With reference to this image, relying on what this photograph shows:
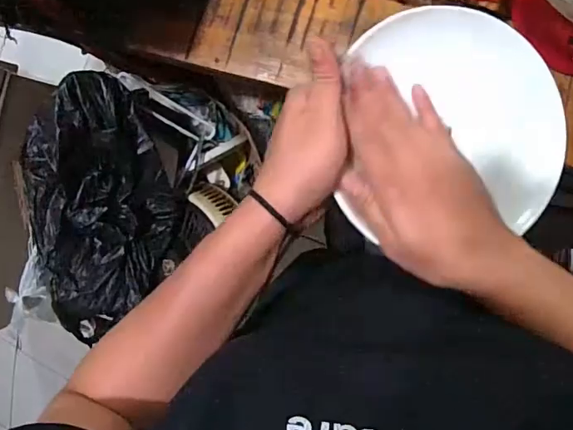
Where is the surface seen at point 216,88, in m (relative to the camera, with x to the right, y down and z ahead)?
(-0.130, -0.222, 0.895)

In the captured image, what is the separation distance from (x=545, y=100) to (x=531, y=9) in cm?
17.1

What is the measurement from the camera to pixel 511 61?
373 mm

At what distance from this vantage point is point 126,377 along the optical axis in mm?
371

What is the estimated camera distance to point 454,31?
0.381 metres

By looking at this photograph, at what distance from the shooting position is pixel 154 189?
0.706m

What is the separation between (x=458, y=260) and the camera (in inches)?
13.33

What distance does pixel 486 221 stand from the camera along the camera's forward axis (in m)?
0.345

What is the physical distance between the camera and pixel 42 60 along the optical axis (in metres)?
1.720

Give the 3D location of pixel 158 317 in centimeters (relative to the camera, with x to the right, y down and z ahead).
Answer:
(-9.6, 7.5, 36.4)

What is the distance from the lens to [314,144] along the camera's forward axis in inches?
13.47

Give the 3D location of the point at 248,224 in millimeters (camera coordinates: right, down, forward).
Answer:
(-26, 6, 348)

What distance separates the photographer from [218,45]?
55.3 cm
